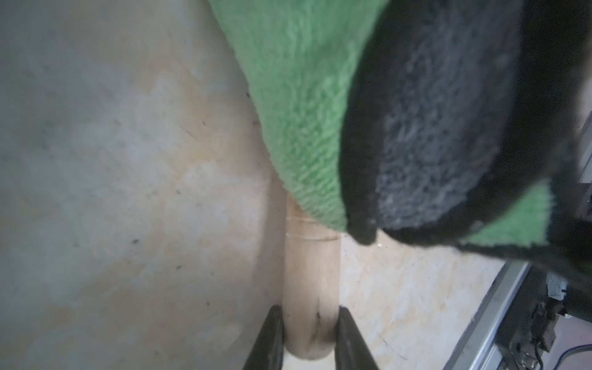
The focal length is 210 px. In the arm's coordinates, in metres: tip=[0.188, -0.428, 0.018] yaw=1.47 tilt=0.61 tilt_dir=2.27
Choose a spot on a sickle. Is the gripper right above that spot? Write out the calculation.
Sickle: pixel (311, 281)
Where the gripper would land: (303, 312)
Error right in the picture: about -0.006 m (measured in the arm's xy plane; from this camera angle, the point appears right of the landing spot)
Error up in the picture: about 0.022 m
Picture right, in the arm's axes = (cos(yaw), sin(yaw)) = (cos(1.47), sin(1.47)) = (0.101, 0.995)
Picture up, in the arm's axes = (-sin(yaw), cos(yaw)) = (-0.995, 0.101)
Move = error right * picture right + error up * picture up = -0.006 * (0.101, 0.995) + 0.022 * (-0.995, 0.101) = (-0.022, -0.004) m
Goal = tip + move = (0.188, -0.428) + (-0.022, -0.004) = (0.166, -0.432) m
Length of the move = sqrt((-0.022)^2 + (-0.004)^2) = 0.022 m
Lined up (within 0.02 m)? 0.022 >= 0.02, so no
